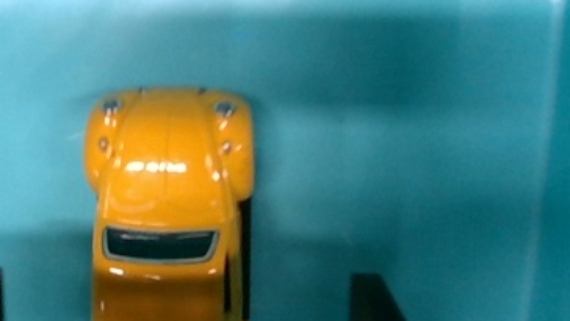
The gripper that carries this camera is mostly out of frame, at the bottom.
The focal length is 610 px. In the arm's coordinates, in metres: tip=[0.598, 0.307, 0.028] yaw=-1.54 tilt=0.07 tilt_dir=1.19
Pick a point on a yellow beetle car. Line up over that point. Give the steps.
Yellow beetle car: pixel (166, 262)
Going straight down, the gripper lands at: (178, 309)
Offset right in the picture ≈ -0.002 m
Offset up in the picture ≈ 0.016 m
Picture right, in the arm's axes = (cos(yaw), sin(yaw)) = (cos(-1.54), sin(-1.54)) = (0.031, -1.000)
Picture up, in the arm's axes = (-sin(yaw), cos(yaw)) = (1.000, 0.031)
Move = offset right · picture right + offset up · picture up = -0.002 · (0.031, -1.000) + 0.016 · (1.000, 0.031) = (0.016, 0.002) m
Goal = tip + move = (0.598, 0.307) + (0.016, 0.002) = (0.614, 0.309) m
Length of the move = √(0.016² + 0.002²) = 0.016 m
Lined up before moving (within 0.02 m)? 0.016 < 0.02, so yes
